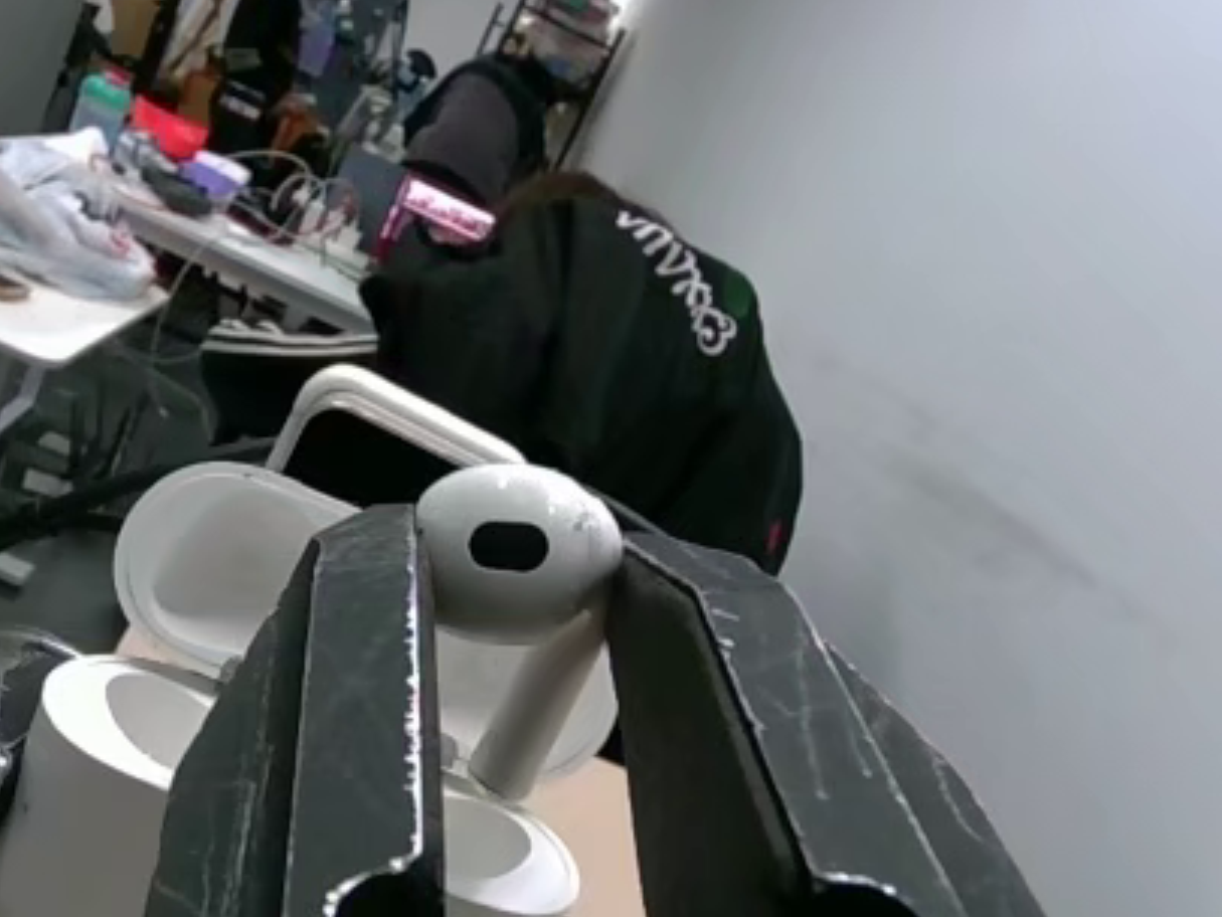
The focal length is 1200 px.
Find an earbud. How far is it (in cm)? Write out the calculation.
Position in the image: (526, 547)
Edges: (518, 466), (518, 640)
Size in pixels = 640 − 466 = 174 px
Actual size ≈ 1.5 cm
Depth = focal length × actual size ÷ size in pixels = 1200 × 1.5 ÷ 174 = 10.3 cm
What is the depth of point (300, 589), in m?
0.08
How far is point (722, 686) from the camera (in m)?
0.07
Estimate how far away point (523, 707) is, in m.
0.13
